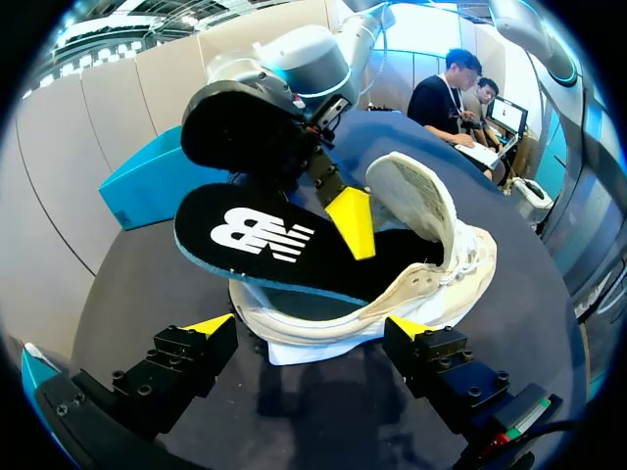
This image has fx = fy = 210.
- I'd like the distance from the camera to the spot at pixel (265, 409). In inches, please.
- 5.6 inches
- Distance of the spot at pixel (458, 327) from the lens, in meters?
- 0.172 meters
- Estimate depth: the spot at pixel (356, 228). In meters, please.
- 0.111 meters
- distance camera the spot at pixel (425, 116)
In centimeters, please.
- 98.1 centimeters
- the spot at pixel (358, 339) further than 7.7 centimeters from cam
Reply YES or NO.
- YES
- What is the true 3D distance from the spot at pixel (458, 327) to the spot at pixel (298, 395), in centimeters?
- 18.2 centimeters
